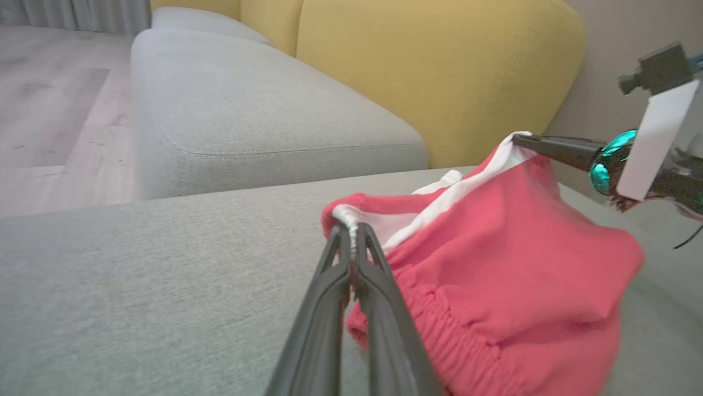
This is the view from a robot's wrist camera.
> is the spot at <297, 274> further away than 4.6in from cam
yes
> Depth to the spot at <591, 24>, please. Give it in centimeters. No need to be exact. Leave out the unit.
63
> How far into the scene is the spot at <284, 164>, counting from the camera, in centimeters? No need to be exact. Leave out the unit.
42
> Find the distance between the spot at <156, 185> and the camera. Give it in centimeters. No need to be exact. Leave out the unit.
38
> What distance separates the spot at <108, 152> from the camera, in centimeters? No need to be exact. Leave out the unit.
88
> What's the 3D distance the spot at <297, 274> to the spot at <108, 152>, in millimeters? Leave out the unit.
1088
